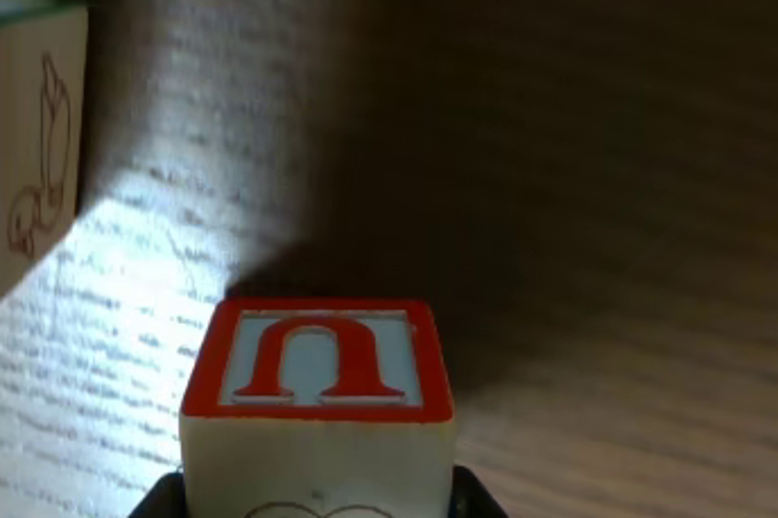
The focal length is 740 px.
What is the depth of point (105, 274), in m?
0.106
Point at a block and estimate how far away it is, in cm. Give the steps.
Pixel: (320, 401)
Edge pixels: (185, 461), (452, 467)
Span in the image = sqrt((452 - 185)**2 + (467 - 461)**2) = 267 px
Physical span ~ 2.9 cm
Distance = focal length * physical span / span in the image = 740 * 2.9 / 267 = 8.0 cm
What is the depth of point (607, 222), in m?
0.097
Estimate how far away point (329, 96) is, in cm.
9.4
